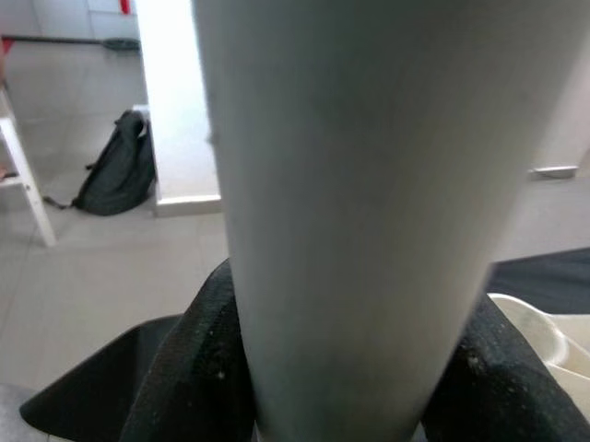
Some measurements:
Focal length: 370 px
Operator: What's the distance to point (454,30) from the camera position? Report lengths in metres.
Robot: Roughly 0.038 m
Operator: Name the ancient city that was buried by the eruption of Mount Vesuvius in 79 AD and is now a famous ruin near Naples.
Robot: Pompeii
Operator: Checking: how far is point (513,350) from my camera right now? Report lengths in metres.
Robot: Roughly 0.060 m
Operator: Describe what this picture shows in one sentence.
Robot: A large, blurry, pale grey object fills the middle of the view between dark gripper parts, with a black backpack on a tiled floor against a white wall or pillar behind it.
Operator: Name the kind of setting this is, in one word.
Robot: Indoors
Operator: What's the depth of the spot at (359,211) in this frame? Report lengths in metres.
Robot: Roughly 0.049 m
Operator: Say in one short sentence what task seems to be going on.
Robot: The gripper seems to be holding or reaching for a pale object right in front of the camera.
